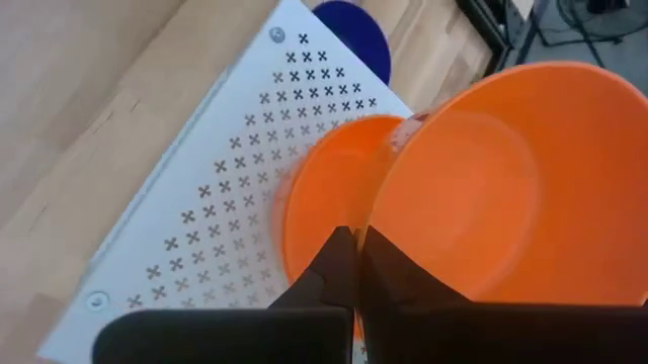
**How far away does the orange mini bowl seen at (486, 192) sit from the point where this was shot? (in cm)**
15.2 centimeters

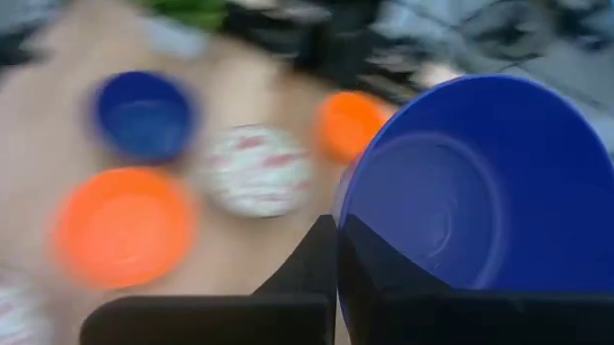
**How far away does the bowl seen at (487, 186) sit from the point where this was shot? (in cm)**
15.8 centimeters

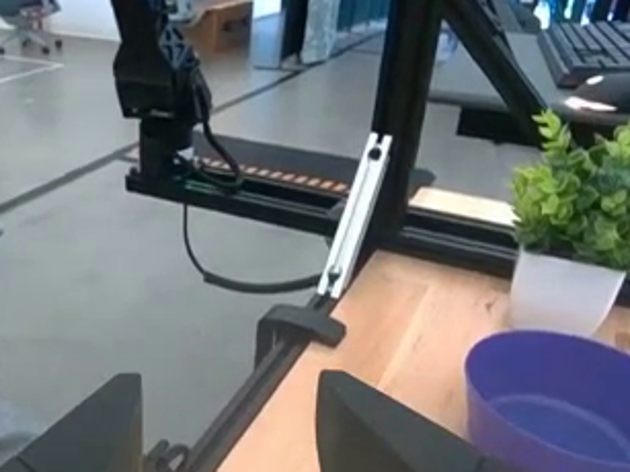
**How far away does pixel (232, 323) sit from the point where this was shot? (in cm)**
192.8 centimeters

